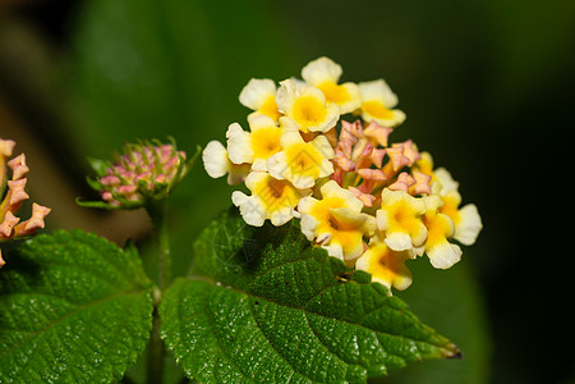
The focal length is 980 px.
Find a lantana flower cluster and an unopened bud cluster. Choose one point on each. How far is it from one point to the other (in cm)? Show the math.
Lantana flower cluster: at (341, 173), depth ≈ 11.5 cm
Unopened bud cluster: at (139, 174), depth ≈ 12.1 cm
Offset in the image plane ≈ 2.4 cm
Depth offset = 12.1 − 11.5 = 0.6 cm
Distance = √(offset in the image plane² + depth offset²) = √(2.4² + 0.6²) = 2.5 cm
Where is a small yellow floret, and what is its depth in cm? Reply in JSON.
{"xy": [336, 222], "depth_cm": 10.9}
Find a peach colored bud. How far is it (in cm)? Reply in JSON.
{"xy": [33, 220], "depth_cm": 11.1}
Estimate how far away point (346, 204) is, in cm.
10.9
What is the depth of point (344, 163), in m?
0.113
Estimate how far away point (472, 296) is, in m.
0.170
